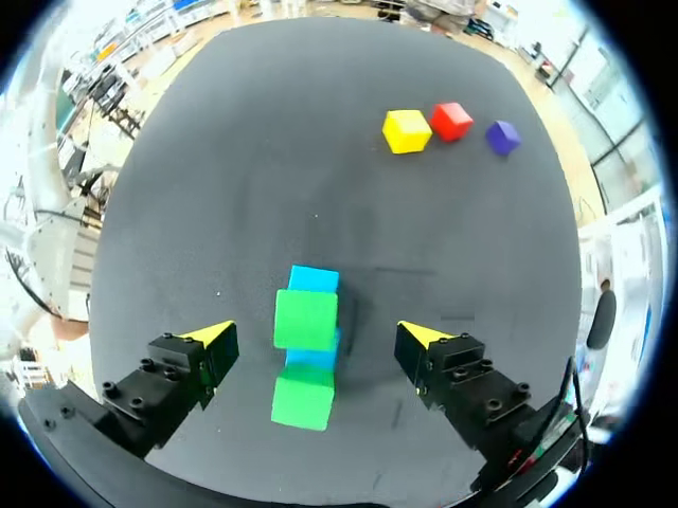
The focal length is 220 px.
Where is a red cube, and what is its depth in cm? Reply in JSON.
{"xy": [450, 121], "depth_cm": 16.8}
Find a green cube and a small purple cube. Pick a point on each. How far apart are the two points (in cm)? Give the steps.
Green cube: at (304, 312), depth ≈ 10.5 cm
Small purple cube: at (502, 137), depth ≈ 16.8 cm
Gap in the image plane ≈ 25.9 cm
Depth gap = 16.8 - 10.5 = 6.3 cm
Straight-line distance = √(gap in the image plane² + depth gap²) = √(25.9² + 6.3²) = 26.7 cm
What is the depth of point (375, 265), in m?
0.17
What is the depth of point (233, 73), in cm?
23.1
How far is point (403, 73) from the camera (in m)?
0.22
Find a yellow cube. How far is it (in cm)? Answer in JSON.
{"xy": [406, 129], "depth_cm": 16.1}
